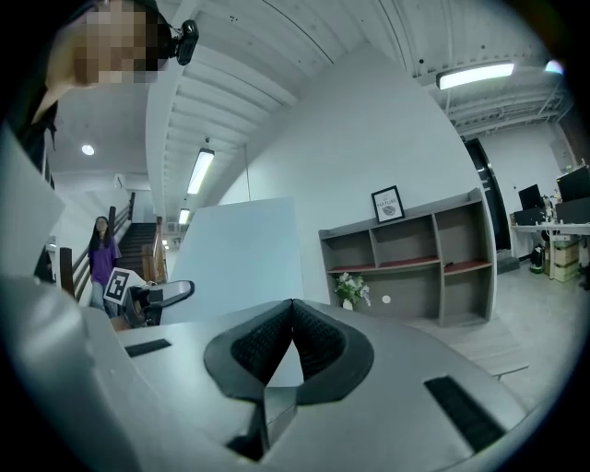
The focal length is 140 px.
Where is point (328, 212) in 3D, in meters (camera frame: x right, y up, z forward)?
(0.240, 0.148, 0.985)

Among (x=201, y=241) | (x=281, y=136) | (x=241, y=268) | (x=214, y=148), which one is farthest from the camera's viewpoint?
(x=214, y=148)

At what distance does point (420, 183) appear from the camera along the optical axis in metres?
0.58

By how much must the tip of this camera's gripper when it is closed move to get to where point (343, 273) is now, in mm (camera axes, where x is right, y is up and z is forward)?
(291, -186, 675)

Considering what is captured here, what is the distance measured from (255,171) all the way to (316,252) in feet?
4.06

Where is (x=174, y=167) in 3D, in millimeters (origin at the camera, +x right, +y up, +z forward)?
(-2036, 1109, 1787)

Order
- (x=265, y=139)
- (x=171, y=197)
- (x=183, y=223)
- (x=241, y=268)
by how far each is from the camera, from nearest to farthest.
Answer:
(x=241, y=268)
(x=265, y=139)
(x=171, y=197)
(x=183, y=223)

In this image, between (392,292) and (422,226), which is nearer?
(422,226)

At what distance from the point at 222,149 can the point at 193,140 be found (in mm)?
456

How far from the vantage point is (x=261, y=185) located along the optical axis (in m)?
1.52

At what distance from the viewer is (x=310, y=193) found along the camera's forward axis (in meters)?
1.09

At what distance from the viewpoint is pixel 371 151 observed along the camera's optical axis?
752 millimetres

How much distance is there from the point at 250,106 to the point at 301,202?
1.35 m

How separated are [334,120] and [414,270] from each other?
3.858 ft

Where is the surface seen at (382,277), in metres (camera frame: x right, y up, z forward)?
(0.515, -0.267, 0.729)

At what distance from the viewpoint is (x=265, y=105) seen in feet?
4.18

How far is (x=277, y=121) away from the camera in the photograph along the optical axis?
4.334ft

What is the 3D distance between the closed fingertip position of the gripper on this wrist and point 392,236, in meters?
0.81

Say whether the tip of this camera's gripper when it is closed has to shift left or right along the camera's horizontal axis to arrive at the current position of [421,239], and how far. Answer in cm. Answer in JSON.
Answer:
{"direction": "right", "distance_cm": 67.5}

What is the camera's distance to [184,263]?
0.22 m

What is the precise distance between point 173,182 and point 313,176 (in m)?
2.80

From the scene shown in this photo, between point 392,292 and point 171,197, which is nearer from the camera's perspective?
point 392,292

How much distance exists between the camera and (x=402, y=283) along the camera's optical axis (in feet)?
2.13

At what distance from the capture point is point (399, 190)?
0.66 meters

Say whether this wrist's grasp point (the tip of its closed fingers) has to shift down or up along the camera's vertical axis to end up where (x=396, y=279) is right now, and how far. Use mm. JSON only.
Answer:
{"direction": "down", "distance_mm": 215}

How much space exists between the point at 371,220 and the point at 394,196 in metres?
0.20

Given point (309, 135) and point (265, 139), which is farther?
point (265, 139)
